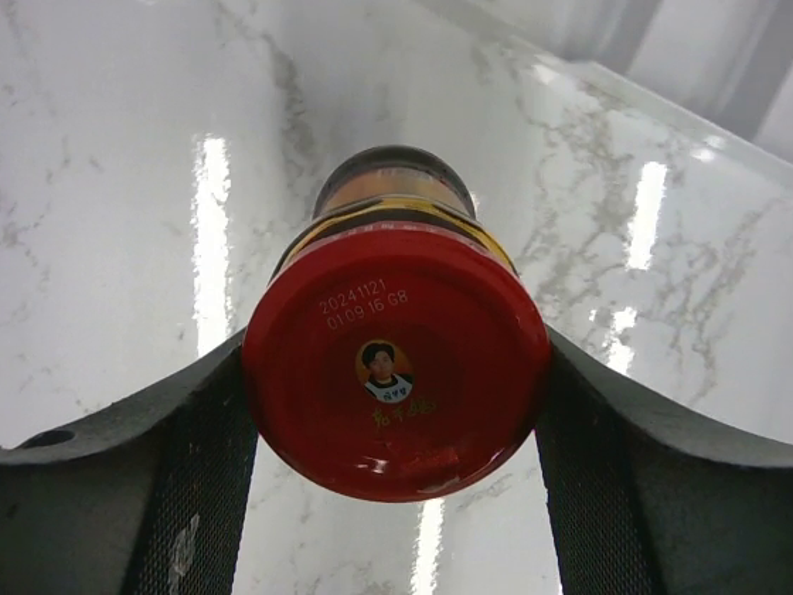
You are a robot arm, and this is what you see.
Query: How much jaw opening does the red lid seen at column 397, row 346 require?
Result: 6.3 centimeters
